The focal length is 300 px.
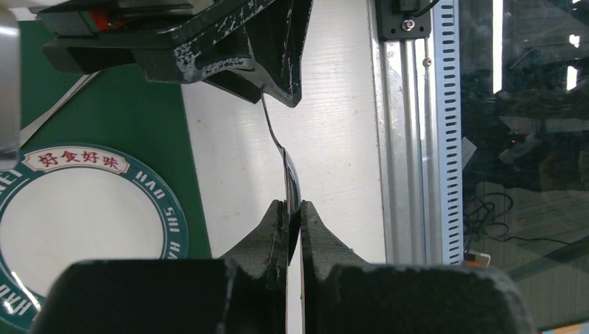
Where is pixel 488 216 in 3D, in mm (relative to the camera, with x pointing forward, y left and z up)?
(467, -298, -72)

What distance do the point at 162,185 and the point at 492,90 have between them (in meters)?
0.458

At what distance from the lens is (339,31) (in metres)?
0.360

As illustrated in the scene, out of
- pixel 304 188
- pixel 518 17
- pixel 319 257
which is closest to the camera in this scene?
pixel 319 257

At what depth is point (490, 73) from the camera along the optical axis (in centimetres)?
42.6

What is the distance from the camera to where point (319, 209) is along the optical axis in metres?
0.388

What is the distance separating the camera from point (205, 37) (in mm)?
98

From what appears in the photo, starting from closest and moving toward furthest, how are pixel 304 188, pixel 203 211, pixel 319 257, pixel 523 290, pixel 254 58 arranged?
pixel 319 257 < pixel 254 58 < pixel 203 211 < pixel 304 188 < pixel 523 290

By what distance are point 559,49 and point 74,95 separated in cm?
65.2

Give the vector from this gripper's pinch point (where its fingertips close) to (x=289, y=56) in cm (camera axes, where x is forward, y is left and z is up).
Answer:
(2.4, 0.3, 8.4)

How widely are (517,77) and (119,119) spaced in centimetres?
53.6

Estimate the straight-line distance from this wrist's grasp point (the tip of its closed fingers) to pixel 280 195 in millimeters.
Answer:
225

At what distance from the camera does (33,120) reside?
297 millimetres

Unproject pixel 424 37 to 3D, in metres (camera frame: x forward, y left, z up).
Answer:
(0.386, -0.162, 0.171)

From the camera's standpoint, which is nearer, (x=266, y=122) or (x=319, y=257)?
(x=319, y=257)

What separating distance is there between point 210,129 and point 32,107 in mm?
172

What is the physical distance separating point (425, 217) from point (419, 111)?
0.494 feet

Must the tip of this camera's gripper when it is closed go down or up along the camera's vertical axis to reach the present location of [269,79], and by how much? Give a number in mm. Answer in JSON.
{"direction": "up", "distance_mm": 66}

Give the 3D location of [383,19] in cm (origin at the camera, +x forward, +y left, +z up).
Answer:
(36.6, -10.4, 18.3)

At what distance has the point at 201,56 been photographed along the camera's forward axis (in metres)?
0.099

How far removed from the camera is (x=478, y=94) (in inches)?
16.81

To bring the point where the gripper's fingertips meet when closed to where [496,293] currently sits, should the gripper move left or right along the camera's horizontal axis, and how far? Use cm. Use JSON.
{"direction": "right", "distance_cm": 2.2}

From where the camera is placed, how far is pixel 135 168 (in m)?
0.300

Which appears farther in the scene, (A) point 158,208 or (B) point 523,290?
(B) point 523,290

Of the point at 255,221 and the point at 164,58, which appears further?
the point at 255,221

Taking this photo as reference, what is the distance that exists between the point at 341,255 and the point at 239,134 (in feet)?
0.943

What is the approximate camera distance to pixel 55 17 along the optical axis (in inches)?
4.02
